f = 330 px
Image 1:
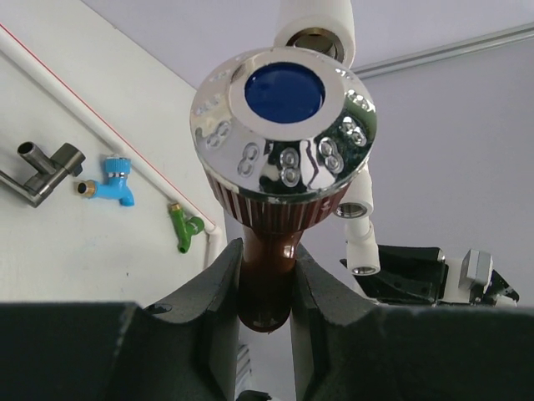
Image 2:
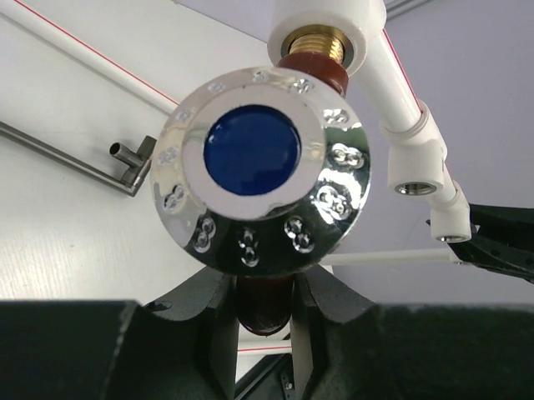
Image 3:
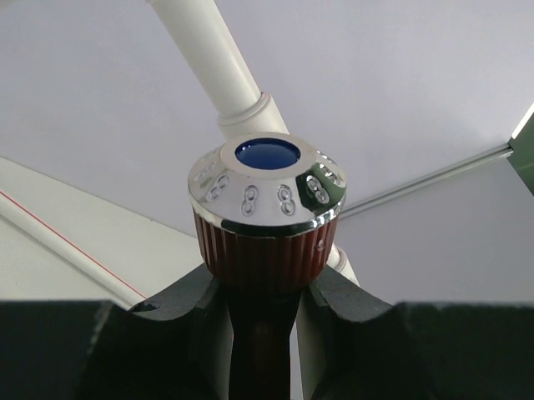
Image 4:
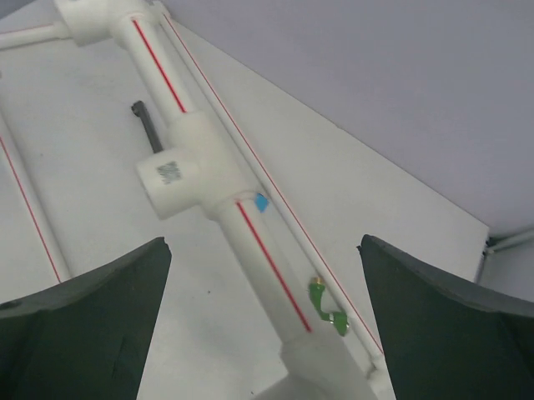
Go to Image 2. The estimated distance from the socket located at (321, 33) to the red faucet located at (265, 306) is four inches.
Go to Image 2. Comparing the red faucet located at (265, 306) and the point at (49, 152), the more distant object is the point at (49, 152).
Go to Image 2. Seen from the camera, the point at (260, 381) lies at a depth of twenty-five inches.
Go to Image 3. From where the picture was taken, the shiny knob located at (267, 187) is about three inches away.
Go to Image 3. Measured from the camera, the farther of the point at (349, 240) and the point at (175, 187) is the point at (349, 240).
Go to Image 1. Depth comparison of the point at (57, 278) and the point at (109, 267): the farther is the point at (109, 267).
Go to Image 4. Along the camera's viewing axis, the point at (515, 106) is twenty inches out.
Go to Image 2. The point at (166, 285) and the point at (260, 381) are twelve inches apart.
